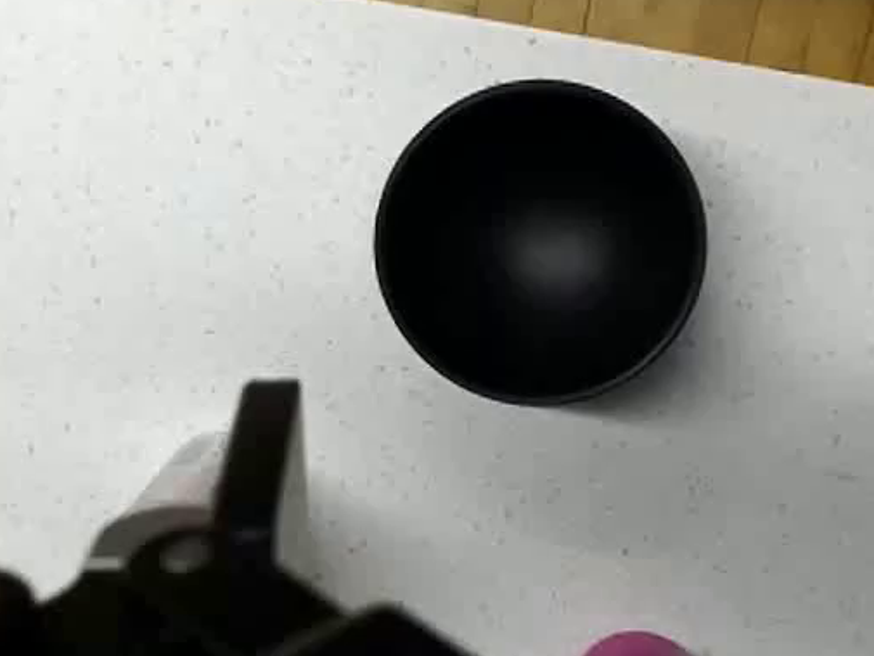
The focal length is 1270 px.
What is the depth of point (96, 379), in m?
0.56
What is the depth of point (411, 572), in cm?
56.4
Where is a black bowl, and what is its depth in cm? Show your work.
Location: (537, 241)
Opposite edges: (393, 316), (688, 168)
Size in the image = √((688 - 393)² + (316 - 168)²) = 330 px
True size ≈ 12.4 cm
Depth = focal length × true size / size in the image = 1270 × 12.4 / 330 = 47.7 cm
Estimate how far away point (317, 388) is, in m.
0.55
